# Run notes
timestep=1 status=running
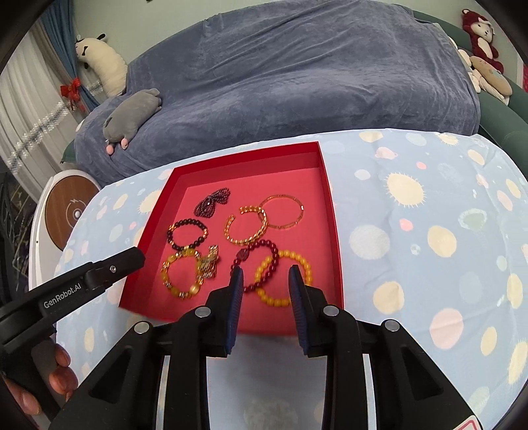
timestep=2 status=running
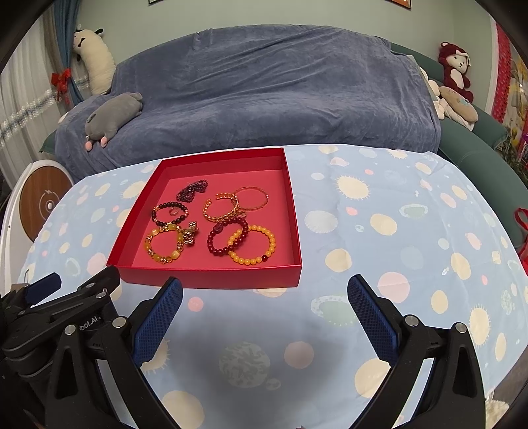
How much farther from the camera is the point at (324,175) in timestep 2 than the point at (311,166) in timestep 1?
68 mm.
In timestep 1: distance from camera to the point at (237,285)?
Around 104 mm.
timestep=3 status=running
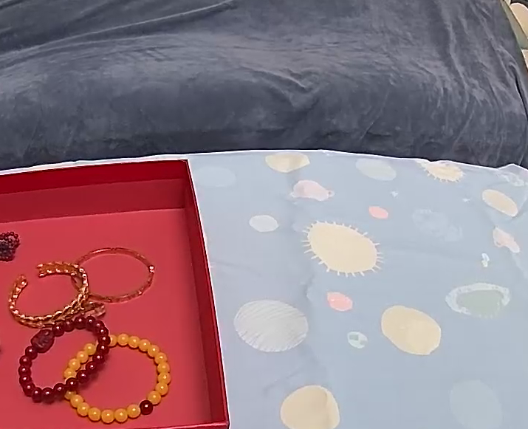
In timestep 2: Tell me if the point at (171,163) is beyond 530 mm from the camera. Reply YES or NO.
NO.
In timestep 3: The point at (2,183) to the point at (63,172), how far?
Around 54 mm.
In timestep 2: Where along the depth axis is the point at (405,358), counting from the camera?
Around 41 mm.
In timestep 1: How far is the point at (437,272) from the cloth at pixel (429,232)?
Around 55 mm.
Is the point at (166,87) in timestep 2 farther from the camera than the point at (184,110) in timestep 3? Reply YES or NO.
YES.
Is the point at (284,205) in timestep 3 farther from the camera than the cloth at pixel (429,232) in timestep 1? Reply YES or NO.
YES.
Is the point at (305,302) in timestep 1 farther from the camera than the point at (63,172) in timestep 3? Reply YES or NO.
NO.
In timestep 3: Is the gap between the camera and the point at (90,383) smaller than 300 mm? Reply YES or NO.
YES.
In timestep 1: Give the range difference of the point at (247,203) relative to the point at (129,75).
Around -702 mm.
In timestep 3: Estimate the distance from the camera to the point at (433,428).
Around 243 mm.
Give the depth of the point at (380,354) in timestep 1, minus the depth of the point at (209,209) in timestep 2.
-264 mm.
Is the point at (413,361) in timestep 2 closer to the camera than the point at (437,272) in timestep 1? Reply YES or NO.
YES.
